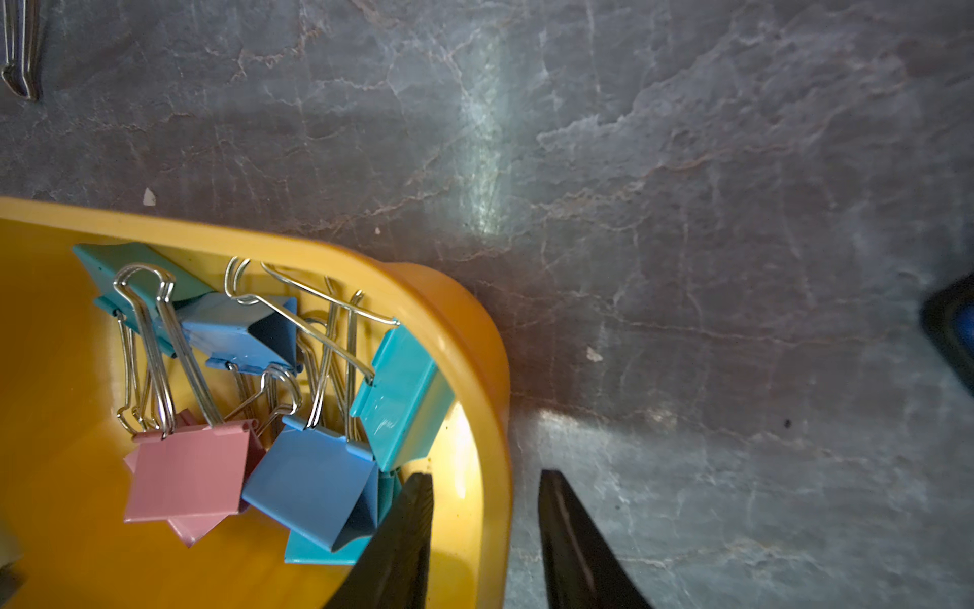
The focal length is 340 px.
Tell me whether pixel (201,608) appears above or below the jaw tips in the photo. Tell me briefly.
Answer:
Pixel (201,608) appears below the jaw tips in the photo.
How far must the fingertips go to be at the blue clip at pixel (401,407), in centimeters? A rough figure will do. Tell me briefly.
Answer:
The blue clip at pixel (401,407) lies roughly 4 centimeters from the fingertips.
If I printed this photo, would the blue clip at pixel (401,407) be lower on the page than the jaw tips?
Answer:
No.
